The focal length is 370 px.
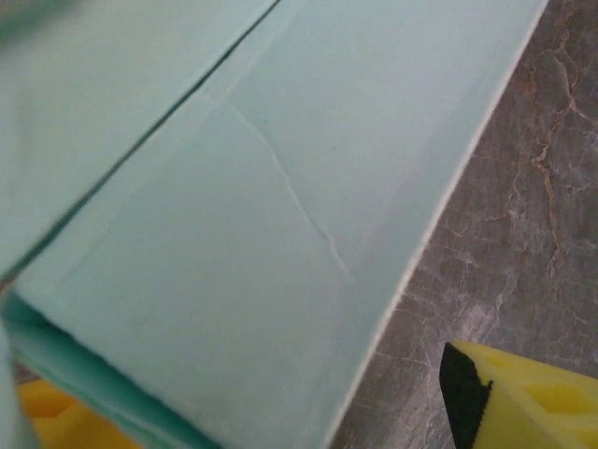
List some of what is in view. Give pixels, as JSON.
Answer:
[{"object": "box", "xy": [280, 187]}]

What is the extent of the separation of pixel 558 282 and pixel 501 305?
3.2cm

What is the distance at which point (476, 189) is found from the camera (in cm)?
17.6

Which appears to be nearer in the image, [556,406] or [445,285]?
[556,406]

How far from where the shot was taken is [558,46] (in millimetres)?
215

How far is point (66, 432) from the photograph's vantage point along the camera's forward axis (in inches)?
2.40

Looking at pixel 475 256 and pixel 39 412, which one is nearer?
pixel 39 412

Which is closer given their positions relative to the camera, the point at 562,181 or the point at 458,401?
the point at 458,401

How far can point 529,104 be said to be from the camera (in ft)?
0.648

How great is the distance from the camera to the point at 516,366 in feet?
0.252

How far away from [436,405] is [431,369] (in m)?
0.013

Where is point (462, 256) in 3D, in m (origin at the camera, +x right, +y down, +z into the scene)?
(0.075, 0.014, 0.164)

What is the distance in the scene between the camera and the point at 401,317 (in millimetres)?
152

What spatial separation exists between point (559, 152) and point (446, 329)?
11.7 cm

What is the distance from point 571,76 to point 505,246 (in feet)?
0.392

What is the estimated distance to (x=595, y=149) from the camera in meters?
0.194

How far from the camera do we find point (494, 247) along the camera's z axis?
16.8cm

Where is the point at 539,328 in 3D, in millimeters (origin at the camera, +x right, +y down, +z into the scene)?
(107, 45, 158)
